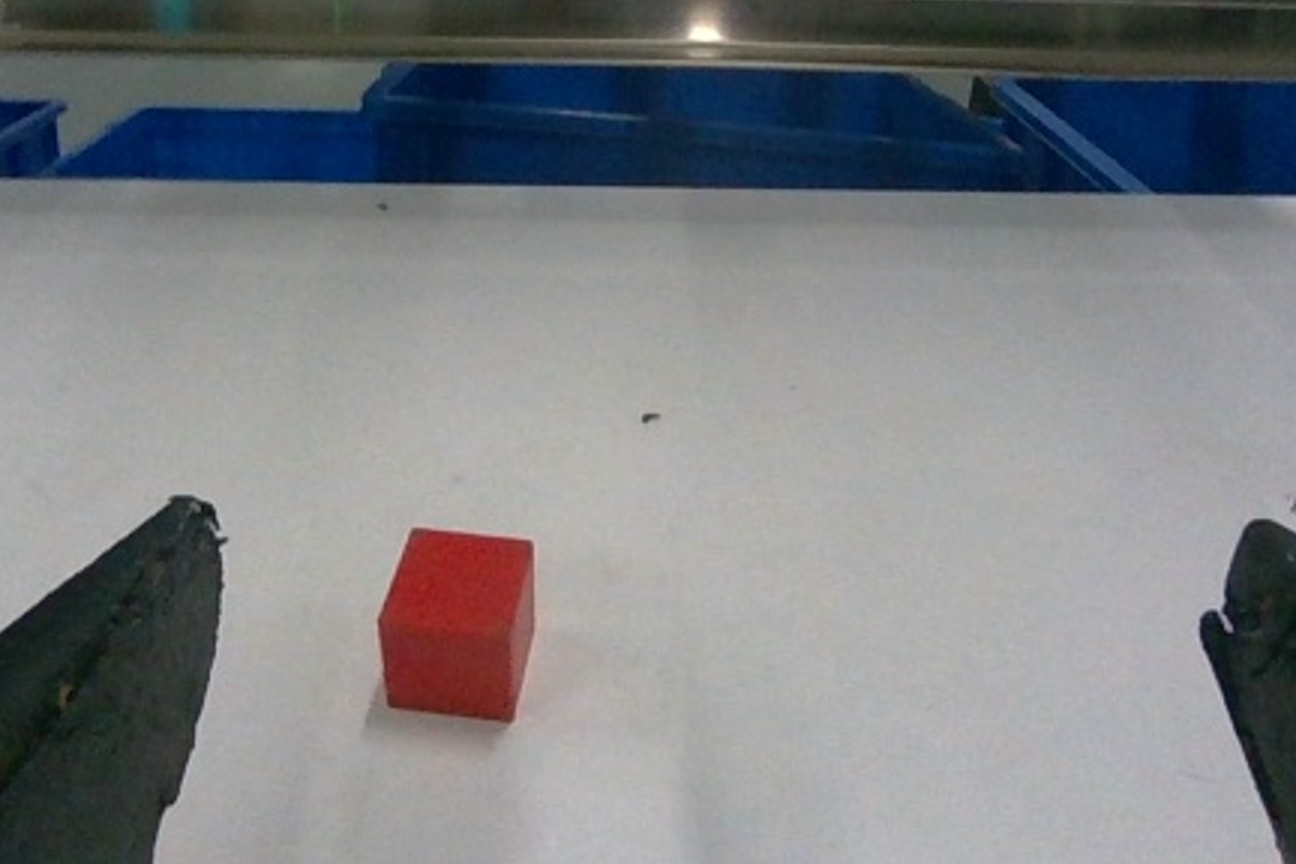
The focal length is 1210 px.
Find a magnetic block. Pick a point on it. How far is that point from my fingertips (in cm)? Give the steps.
Where the fingertips would meet: pixel (725, 557), depth ≈ 10.1 cm
Magnetic block: pixel (460, 622), depth ≈ 31.0 cm
Forward = object depth - fingertip depth = 31.0 - 10.1 = 20.9 cm
Right of the fingertips ≈ -5.0 cm
Down from the fingertips ≈ 6.4 cm
Straight-line distance = √(forward² + right² + down²) = √(20.9² + (-5.0)² + 6.4²) = 22.4 cm
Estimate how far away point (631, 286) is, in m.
0.520
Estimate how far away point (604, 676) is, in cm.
33.8
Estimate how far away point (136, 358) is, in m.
0.468
